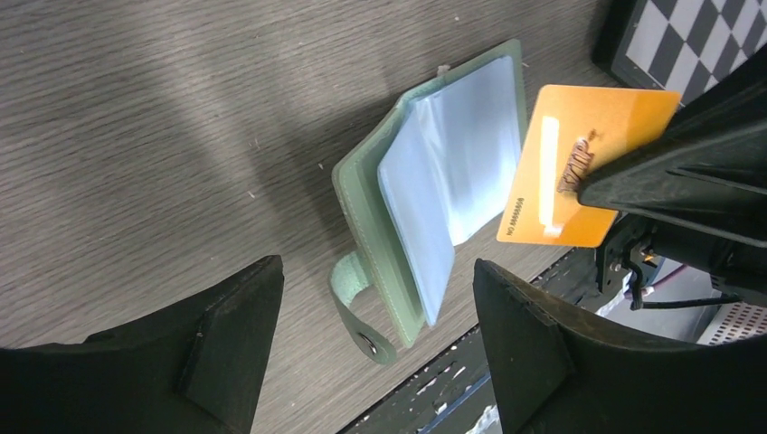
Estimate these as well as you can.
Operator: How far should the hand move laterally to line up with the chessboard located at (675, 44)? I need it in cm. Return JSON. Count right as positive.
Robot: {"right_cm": 22}
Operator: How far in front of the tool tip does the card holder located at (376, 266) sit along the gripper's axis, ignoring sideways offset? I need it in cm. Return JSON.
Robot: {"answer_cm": 1}
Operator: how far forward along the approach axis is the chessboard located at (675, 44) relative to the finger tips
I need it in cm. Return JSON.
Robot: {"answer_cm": 20}
